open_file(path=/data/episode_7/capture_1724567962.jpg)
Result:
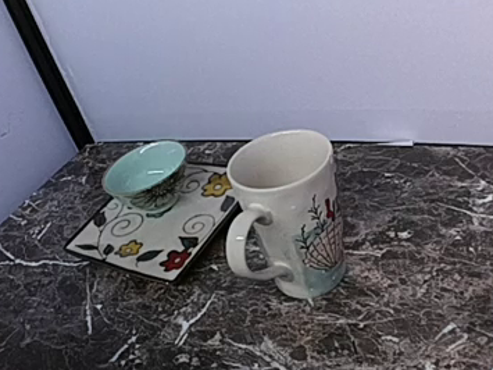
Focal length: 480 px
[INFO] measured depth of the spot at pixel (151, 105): 33 inches
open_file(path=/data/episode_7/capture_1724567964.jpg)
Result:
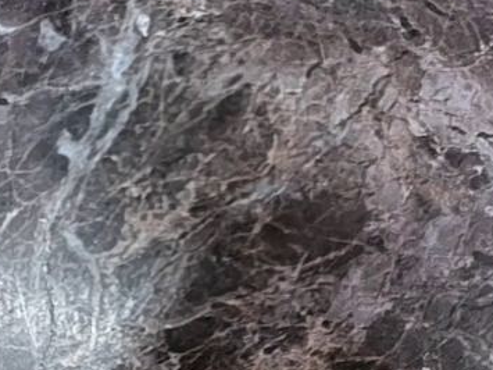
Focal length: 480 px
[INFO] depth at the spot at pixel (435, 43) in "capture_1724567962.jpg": 21 inches
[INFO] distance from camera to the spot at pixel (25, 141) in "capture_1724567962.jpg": 34 inches
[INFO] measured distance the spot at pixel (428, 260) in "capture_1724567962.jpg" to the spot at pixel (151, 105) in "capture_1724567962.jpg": 22 inches
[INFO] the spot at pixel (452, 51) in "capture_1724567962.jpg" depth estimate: 21 inches
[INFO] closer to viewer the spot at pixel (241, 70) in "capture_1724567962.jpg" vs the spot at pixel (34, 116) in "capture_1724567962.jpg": The spot at pixel (241, 70) in "capture_1724567962.jpg"
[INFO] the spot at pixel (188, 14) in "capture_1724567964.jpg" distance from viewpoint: 3 inches
